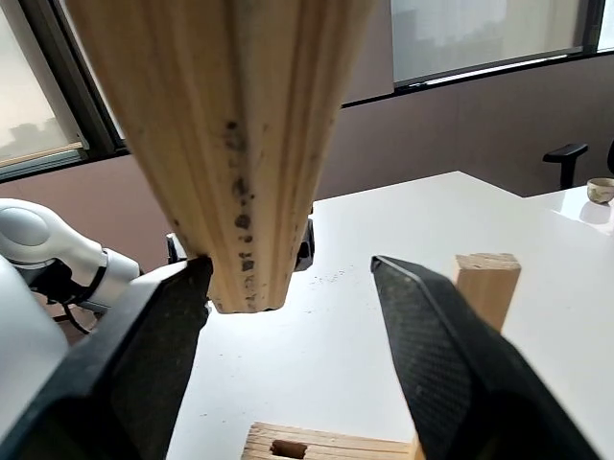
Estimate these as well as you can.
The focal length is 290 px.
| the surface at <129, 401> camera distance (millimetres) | 58 |
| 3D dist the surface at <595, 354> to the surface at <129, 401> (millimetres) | 492 |
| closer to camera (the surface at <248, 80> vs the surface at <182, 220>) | surface at <248, 80> |
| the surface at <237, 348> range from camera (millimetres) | 466 |
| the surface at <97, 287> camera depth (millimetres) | 332 |
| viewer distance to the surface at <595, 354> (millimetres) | 345 |
